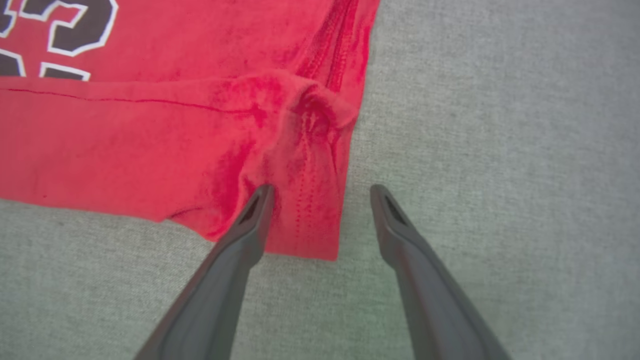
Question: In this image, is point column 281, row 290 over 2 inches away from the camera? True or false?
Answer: true

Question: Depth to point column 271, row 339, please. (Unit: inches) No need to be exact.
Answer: 4

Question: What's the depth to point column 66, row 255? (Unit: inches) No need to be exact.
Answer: 4

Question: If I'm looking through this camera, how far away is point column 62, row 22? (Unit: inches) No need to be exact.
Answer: 5

